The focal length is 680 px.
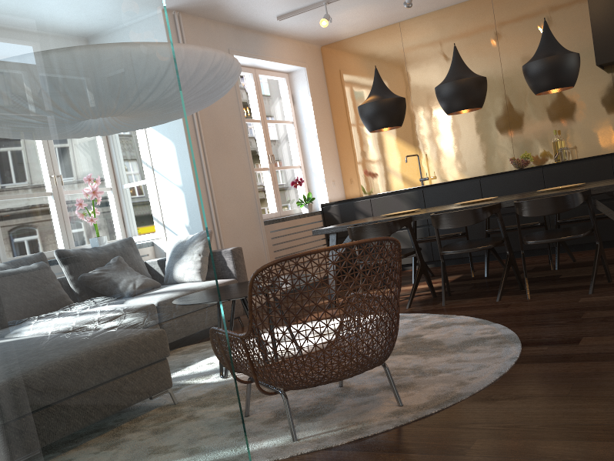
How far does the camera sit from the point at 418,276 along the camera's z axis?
5203mm

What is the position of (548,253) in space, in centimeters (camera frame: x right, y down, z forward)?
(206, 20, 575)

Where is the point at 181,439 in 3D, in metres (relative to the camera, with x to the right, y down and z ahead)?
(-0.34, 0.57, 1.85)

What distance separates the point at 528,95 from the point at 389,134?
1.65 m

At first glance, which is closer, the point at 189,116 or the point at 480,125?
the point at 189,116

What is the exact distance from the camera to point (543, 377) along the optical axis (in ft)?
9.22

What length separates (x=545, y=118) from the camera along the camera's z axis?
7.29 meters

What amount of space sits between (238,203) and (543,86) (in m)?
3.00

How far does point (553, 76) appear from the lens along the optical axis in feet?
16.3

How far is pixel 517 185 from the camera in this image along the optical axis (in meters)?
6.82

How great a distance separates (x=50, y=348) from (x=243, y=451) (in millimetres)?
736

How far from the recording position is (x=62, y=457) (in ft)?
6.94

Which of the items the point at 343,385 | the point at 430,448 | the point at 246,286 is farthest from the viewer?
the point at 246,286

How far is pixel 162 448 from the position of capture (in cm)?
189

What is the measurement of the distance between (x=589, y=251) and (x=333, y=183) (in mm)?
3127

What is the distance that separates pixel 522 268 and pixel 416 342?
2659 millimetres

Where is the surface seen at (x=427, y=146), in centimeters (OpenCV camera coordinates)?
(140, -97, 798)

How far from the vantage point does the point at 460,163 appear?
7.81 metres

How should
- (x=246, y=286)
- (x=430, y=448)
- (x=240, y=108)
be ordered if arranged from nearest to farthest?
(x=430, y=448) < (x=246, y=286) < (x=240, y=108)

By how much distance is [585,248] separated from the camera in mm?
6591

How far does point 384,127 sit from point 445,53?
249 centimetres

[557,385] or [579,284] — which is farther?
[579,284]

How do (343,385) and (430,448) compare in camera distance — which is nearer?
(430,448)
